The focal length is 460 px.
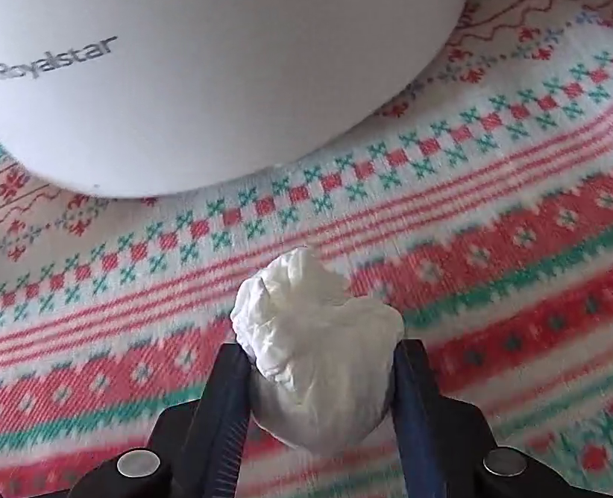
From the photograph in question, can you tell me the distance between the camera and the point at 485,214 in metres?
0.147

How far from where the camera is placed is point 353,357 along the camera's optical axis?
0.111m

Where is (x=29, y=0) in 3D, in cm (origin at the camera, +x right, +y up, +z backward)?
(-6.1, 5.3, -9.7)

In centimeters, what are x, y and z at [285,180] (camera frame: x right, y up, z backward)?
(-0.7, 2.2, -17.1)

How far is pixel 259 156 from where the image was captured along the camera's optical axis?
154 millimetres

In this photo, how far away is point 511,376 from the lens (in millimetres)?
124

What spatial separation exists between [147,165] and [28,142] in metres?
0.041

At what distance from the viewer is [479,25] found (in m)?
0.179

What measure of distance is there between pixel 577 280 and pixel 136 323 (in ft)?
0.420

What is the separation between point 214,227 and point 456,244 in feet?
0.245

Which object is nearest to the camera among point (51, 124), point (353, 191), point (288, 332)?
point (288, 332)

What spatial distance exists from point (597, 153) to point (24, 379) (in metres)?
0.197

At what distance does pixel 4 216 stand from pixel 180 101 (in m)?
0.116

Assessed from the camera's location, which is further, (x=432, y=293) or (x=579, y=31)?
(x=579, y=31)

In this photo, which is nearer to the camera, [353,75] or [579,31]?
[353,75]

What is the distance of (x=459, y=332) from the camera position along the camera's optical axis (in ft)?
0.438

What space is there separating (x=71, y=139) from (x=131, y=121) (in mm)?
24

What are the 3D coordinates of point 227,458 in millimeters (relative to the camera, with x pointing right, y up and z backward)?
(-14, -38, -90)

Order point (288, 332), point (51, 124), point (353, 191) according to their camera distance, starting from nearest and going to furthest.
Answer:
point (288, 332)
point (51, 124)
point (353, 191)

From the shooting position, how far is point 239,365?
110mm

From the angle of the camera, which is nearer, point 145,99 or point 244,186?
point 145,99

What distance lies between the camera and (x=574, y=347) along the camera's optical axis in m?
0.123

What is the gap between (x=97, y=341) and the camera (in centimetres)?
15.8
